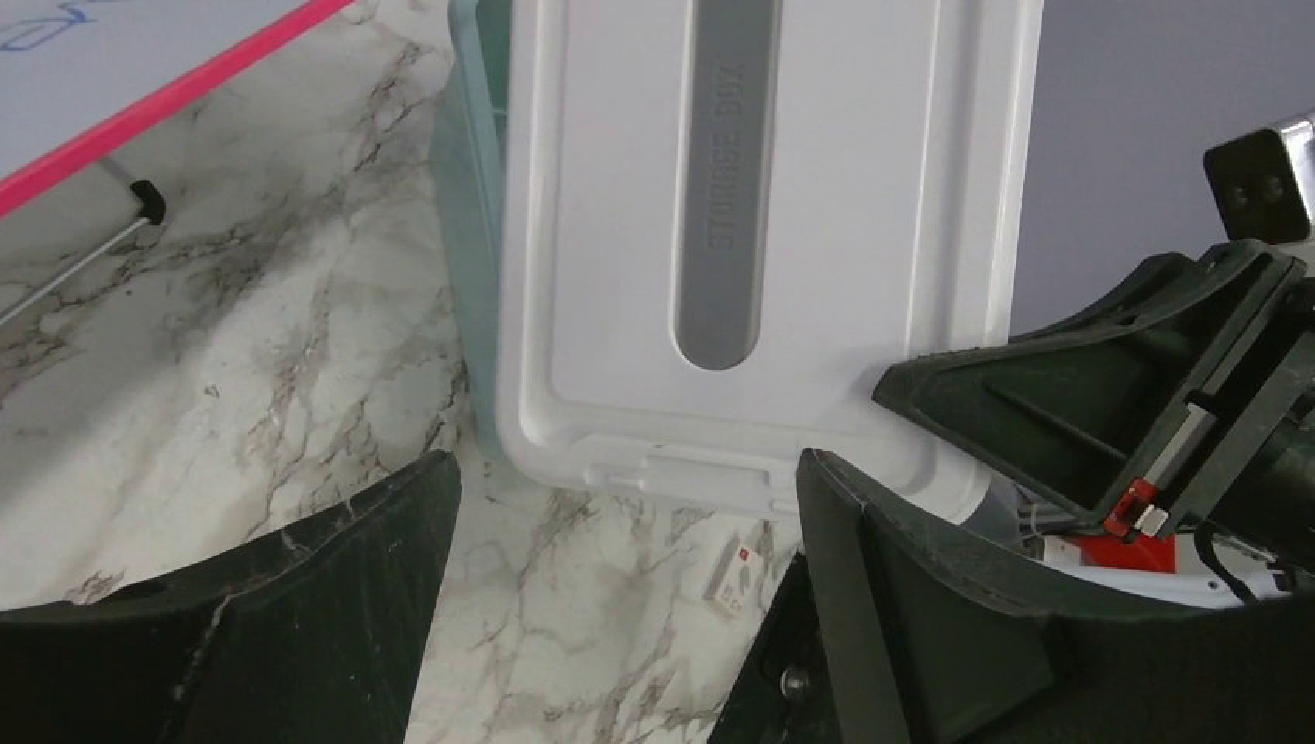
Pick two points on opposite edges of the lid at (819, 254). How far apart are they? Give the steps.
Actual size ≈ 20.3 cm
Endpoints: (504, 241), (1011, 263)
Apparent size = √((1011 - 504)² + (263 - 241)²) = 507 px
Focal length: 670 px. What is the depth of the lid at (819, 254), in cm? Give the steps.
Depth = focal length · actual size / apparent size = 670 · 20.3 / 507 = 26.8 cm
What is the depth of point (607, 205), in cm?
28.6
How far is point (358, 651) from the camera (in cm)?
9.7
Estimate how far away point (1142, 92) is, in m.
0.48
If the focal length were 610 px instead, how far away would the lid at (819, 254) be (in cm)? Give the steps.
Depth = focal length · actual size / apparent size = 610 · 20.3 / 507 = 24.4 cm
